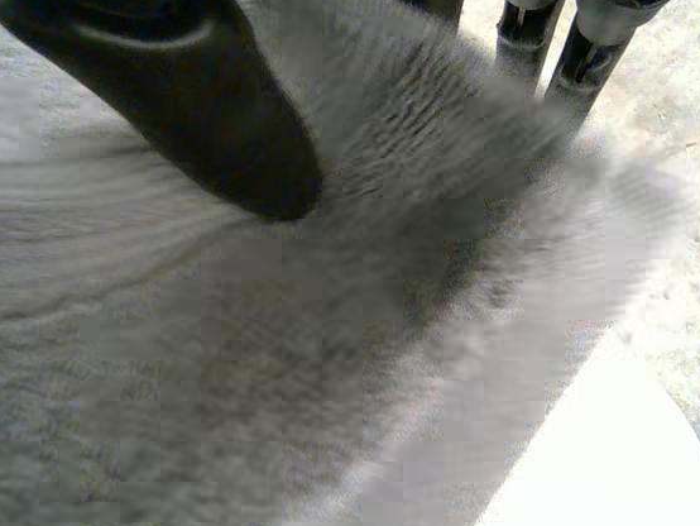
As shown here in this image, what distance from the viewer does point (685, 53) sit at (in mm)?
422

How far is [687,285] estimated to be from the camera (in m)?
0.459

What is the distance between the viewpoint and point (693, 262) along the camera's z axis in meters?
0.453

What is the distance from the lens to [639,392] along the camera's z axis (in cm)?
43.9

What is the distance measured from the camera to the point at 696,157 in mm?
435

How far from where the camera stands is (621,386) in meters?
0.424

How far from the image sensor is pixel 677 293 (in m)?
0.465

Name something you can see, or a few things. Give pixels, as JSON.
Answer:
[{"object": "towel", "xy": [212, 398]}]
